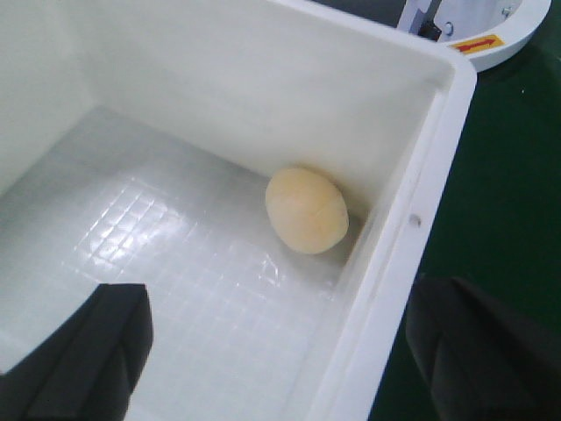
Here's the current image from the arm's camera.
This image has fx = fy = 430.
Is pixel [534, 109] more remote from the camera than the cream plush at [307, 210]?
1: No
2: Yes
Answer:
2: Yes
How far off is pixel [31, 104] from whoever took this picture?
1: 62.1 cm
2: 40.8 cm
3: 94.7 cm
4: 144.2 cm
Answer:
2: 40.8 cm
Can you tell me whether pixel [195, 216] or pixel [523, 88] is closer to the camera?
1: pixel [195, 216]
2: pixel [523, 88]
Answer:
1: pixel [195, 216]
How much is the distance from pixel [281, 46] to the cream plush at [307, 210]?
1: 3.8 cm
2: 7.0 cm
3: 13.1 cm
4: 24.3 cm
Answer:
3: 13.1 cm
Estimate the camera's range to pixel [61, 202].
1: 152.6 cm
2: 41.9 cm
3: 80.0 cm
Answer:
2: 41.9 cm
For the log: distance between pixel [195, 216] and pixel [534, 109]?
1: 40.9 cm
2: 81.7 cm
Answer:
1: 40.9 cm
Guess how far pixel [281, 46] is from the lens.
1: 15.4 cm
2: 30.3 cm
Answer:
2: 30.3 cm
